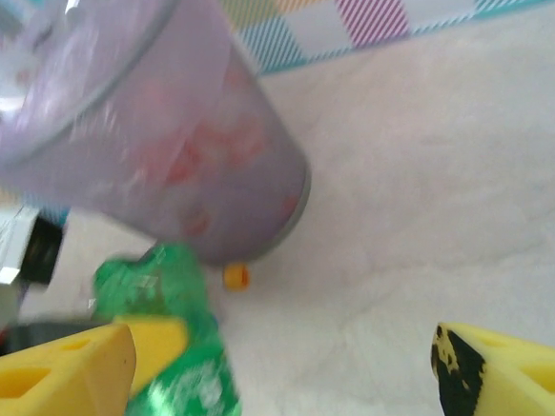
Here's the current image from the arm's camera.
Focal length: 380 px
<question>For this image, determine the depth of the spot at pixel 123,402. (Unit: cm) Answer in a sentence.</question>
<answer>The camera sees the spot at pixel 123,402 at a depth of 8.9 cm.</answer>
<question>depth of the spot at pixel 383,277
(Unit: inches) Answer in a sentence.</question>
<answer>The camera is separated from the spot at pixel 383,277 by 14.9 in.</answer>
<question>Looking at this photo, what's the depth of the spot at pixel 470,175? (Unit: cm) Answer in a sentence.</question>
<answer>Along the camera's viewing axis, the spot at pixel 470,175 is 38.6 cm out.</answer>
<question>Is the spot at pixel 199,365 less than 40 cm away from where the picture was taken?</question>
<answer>yes</answer>
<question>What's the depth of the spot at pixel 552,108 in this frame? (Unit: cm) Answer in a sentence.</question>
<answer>The range from the camera to the spot at pixel 552,108 is 37.8 cm.</answer>
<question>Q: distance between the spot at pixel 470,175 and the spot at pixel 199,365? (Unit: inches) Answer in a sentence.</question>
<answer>The distance of the spot at pixel 470,175 from the spot at pixel 199,365 is about 12.9 in.</answer>
